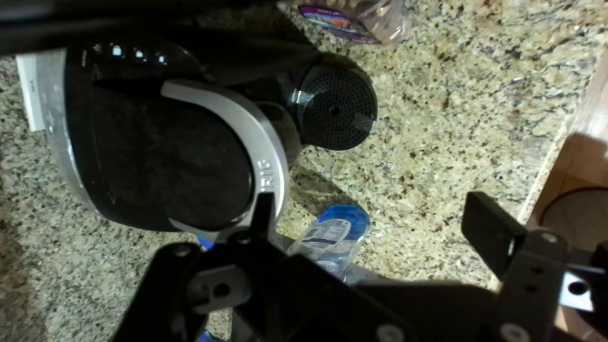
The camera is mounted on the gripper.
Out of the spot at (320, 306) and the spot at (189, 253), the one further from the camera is the spot at (189, 253).
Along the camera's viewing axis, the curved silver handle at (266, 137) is 24.6 cm out.
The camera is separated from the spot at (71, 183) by 37.9 cm.
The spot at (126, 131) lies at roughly 28.7 cm from the camera.
